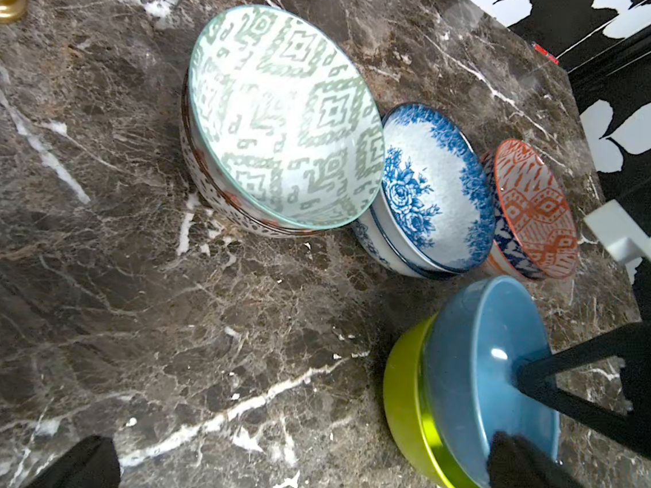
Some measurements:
The picture puts the spot at pixel [187, 370] at a depth of eight inches.
Between the spot at pixel [502, 321] and the spot at pixel [19, 175], the one closer to the camera is the spot at pixel [19, 175].
The range from the camera to the spot at pixel [205, 317] is nine inches.
Judging by eye, the spot at pixel [351, 80] is nine inches from the camera.
The spot at pixel [400, 177] sits twelve inches from the camera.
The scene depth at the spot at pixel [635, 390] is eight inches.
The spot at pixel [19, 175] and the spot at pixel [400, 177] are ten inches apart.
